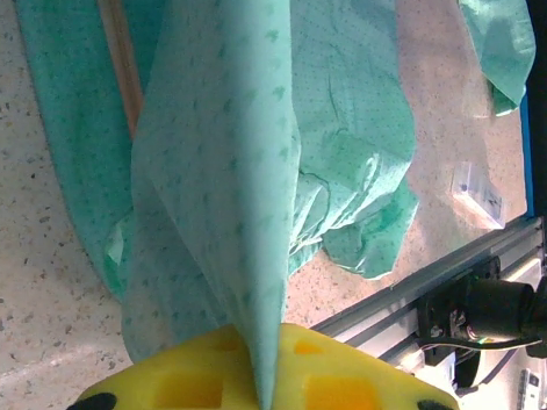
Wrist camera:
> Measure how far the spot at (92, 56) and the spot at (14, 270) are from each other. (in cm) A rough figure will do. Write numbers in words.
ten centimetres
> How far does the spot at (55, 263) lie from the point of view of this shot in cm? A rough figure will do. Write numbers in words.
twenty centimetres
> how far away is the spot at (14, 270) from the camera in this shot
(in cm) A rough figure will do. Write numbers in words.
nineteen centimetres
> At what distance from the camera does the spot at (440, 335) appear in cm? A rough figure will do. Write numbers in words.
forty-five centimetres
> What's the straight distance from the spot at (437, 7) over to the spot at (55, 263) in cm? A rough figure will do. Write numbers in words.
forty-five centimetres
